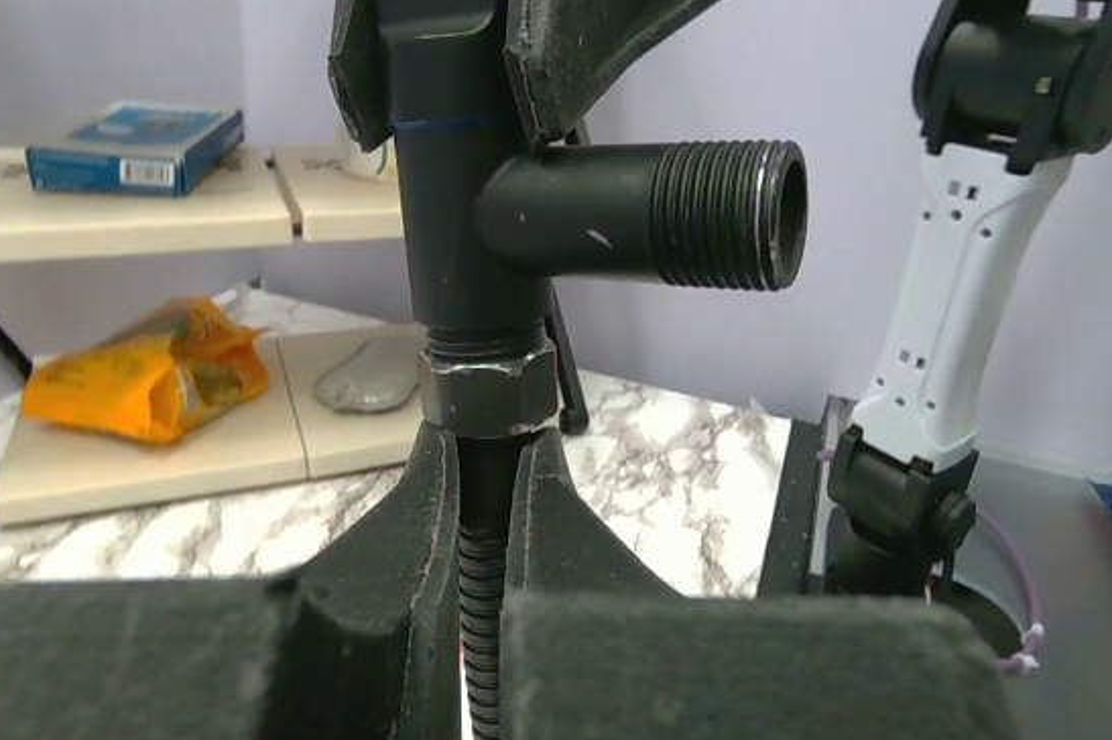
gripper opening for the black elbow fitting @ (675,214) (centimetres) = 1.8
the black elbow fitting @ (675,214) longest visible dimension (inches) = 1.8
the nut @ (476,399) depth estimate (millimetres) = 129
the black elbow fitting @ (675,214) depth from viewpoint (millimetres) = 103
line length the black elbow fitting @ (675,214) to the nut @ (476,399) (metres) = 0.046
